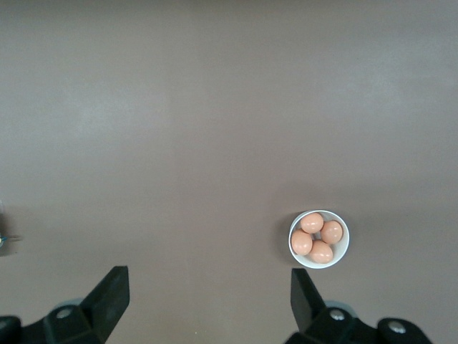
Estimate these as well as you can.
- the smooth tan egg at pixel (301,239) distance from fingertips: 40.6 cm
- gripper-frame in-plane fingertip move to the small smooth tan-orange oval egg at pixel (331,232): right: 21.2 cm / down: 9.9 cm
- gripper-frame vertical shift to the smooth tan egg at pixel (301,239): down: 11.2 cm
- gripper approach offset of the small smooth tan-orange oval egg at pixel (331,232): 36.5 cm
